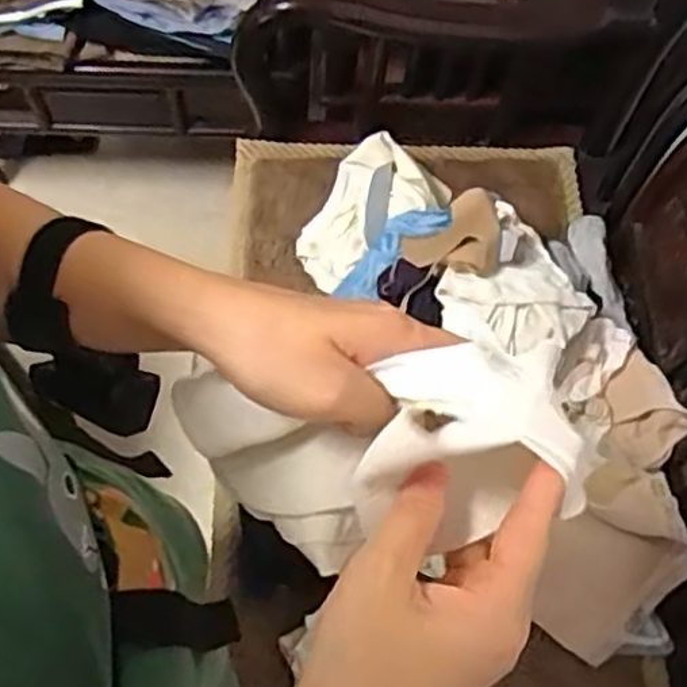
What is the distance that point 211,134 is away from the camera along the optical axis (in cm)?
144.9

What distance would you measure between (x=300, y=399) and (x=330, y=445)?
0.06m

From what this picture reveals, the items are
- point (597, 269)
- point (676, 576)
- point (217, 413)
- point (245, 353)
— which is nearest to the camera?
point (245, 353)

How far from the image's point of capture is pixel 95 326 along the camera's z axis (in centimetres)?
39.3

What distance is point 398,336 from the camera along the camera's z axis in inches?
14.15

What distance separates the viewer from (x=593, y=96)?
1.22 m

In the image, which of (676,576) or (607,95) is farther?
(607,95)

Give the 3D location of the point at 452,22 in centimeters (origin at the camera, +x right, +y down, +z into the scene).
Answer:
(13.9, -41.2, 105.2)

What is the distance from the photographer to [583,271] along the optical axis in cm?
115.7

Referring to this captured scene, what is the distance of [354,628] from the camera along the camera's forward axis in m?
0.31

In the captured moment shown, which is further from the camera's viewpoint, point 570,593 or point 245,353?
point 570,593

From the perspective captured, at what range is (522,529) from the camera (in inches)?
13.09

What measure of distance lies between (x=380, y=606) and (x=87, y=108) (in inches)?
50.60

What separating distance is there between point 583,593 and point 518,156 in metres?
0.62

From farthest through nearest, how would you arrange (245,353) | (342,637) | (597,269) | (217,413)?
(597,269) → (217,413) → (245,353) → (342,637)

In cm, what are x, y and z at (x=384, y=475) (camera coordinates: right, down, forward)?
(1.6, 5.3, 34.3)

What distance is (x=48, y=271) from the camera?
401 mm

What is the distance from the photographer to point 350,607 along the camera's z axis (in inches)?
12.49

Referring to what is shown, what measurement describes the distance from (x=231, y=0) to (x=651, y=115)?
0.63m

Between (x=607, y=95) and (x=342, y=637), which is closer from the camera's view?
(x=342, y=637)

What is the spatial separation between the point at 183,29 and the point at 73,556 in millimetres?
1057

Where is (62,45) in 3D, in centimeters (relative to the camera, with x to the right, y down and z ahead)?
(-45.5, -48.3, 130.2)

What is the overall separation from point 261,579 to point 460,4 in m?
0.77
